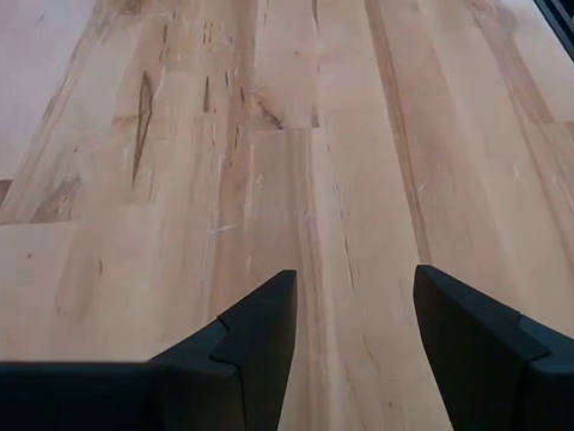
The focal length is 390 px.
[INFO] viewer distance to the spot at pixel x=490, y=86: 258 millimeters.
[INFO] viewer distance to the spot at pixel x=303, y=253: 200 millimeters.
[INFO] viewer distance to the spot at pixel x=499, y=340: 62 millimeters.
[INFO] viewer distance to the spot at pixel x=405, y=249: 196 millimeters.
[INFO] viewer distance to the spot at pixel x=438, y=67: 274 millimeters.
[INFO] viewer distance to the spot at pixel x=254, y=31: 315 millimeters.
